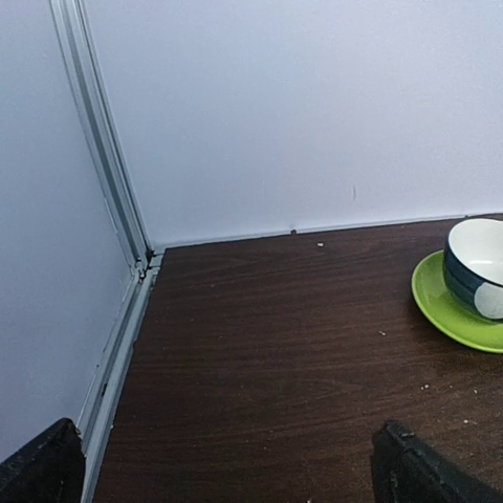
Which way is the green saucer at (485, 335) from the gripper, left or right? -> Right
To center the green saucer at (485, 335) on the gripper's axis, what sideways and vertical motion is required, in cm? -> Right 22.9 cm / down 7.5 cm
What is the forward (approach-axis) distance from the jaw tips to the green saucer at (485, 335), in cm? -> 13.9 cm
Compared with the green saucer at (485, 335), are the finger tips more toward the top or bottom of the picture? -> Bottom
